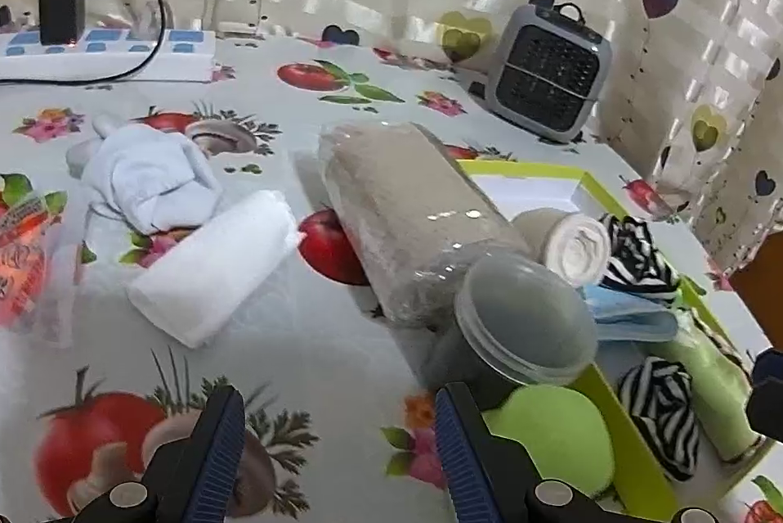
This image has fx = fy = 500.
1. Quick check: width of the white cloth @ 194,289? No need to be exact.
about 4 centimeters
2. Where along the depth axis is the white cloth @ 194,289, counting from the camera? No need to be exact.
about 24 centimeters
